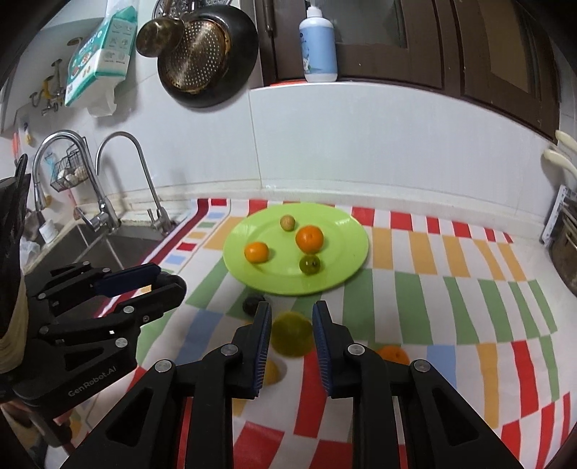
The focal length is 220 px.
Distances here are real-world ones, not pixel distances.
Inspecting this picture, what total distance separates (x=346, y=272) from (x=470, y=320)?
0.184 m

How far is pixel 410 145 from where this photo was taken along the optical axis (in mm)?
318

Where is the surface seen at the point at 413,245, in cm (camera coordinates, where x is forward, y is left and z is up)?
(32.6, -20.0, 0.4)

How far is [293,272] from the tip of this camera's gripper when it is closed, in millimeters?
170

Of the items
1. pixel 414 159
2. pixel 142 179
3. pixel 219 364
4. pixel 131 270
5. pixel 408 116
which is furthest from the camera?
pixel 142 179

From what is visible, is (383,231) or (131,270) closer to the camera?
(131,270)

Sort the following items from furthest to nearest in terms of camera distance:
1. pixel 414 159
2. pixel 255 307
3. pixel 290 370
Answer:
pixel 414 159 > pixel 255 307 > pixel 290 370

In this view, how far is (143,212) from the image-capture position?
1.775 ft

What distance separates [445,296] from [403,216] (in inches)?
7.32

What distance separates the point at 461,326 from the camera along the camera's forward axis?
0.201m

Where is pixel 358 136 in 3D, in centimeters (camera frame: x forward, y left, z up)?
(33.6, -11.4, 19.3)

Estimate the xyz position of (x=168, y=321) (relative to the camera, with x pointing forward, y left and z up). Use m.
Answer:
(0.248, 0.161, -0.096)

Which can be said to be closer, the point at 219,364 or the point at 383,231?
the point at 219,364

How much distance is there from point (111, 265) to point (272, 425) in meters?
0.475

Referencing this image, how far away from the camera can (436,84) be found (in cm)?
27.1

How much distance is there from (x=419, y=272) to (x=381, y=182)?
0.611 feet

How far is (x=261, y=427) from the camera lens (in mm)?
150

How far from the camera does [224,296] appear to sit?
0.280 metres

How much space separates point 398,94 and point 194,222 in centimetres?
46.8

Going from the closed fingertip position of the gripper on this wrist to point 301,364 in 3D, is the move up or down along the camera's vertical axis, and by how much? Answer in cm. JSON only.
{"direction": "down", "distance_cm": 8.0}

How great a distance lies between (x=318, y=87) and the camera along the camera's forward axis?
0.297 metres

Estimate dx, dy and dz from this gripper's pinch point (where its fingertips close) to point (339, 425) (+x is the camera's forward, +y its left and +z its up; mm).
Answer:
(17, -41, -119)

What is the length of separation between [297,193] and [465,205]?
34.6cm

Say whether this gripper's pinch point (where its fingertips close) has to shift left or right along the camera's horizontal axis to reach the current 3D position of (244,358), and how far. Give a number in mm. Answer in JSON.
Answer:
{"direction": "left", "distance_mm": 19}

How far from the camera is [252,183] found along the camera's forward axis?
0.445 metres

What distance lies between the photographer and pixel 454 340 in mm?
190

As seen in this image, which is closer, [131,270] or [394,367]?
[394,367]
